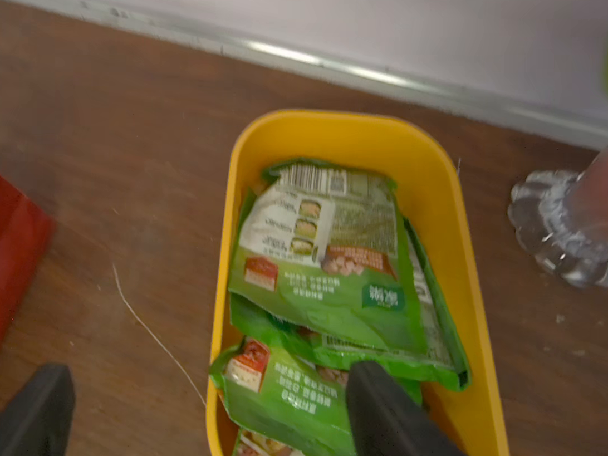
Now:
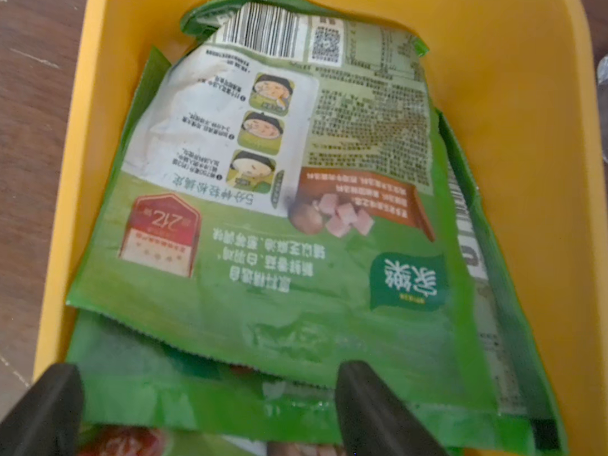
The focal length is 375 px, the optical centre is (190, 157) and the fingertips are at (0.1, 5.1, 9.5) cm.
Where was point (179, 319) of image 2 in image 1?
[268, 303]
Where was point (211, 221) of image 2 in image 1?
[283, 269]
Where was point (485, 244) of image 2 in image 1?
[432, 287]
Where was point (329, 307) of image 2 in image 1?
[342, 306]
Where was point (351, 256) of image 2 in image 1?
[352, 284]
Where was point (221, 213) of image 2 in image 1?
[287, 265]
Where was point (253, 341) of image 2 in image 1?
[306, 318]
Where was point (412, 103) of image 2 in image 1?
[386, 213]
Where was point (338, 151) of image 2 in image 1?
[346, 237]
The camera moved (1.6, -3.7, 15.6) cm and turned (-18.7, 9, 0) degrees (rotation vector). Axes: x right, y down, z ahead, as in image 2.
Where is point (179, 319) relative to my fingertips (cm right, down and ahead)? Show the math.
Same point in image 1: (268, 303)
Lens distortion: small
With the camera's turn undone = (268, 303) rotated by (18.7, -9, 0) degrees = (204, 172)
Shift in y = 172 - 319 = -147 px
Pixels from centre = 172 - 157 = 15 px
Depth = (focal length × move down - pixels from centre × move ahead) / shift = (375 × (-3.7) - 15 × 15.6) / (-147) = (-1387.5 - 234) / (-147) = -1621.5 / (-147) = 11.0 cm
Right of the camera ≈ -0.3 cm
Down from the camera ≈ 4.4 cm
From the fingertips = (right, down, depth) - fingertips = (-0.3, 4.4, 11.0) - (0.1, 5.1, 9.5) = (-0.4, -0.7, 1.5) cm
Is that point where the fingertips would close? no
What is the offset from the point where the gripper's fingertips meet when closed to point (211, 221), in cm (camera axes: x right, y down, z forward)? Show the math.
Same point in image 1: (283, 269)
Lens distortion: small, but non-square pixels can throw off triangulation
Estimated depth ≈ 12.2 cm
Right of the camera = (x - centre x) × depth / focal length = (211 - 190) × 12.2 / 375 = 0.7 cm
Down from the camera = (y - centre y) × depth / focal length = (221 - 157) × 12.2 / 375 = 2.1 cm
From the fingertips = (right, down, depth) - fingertips = (0.7, 2.1, 12.2) - (0.1, 5.1, 9.5) = (0.6, -3.0, 2.7) cm
Is that point where the fingertips would close? no
